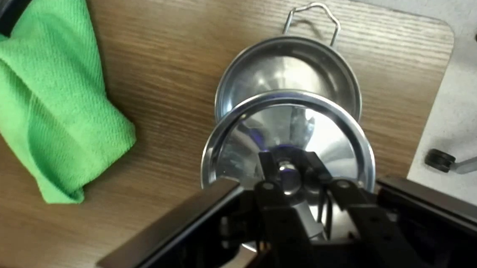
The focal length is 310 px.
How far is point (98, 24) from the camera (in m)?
0.244
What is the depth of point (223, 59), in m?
0.242
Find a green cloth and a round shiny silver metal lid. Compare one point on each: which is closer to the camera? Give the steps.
Green cloth: at (36, 75), depth: about 21.0 cm
Round shiny silver metal lid: at (284, 117), depth: about 17.7 cm
Compare the depths: 17.7 < 21.0
Closer to the camera: round shiny silver metal lid
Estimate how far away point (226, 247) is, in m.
0.117
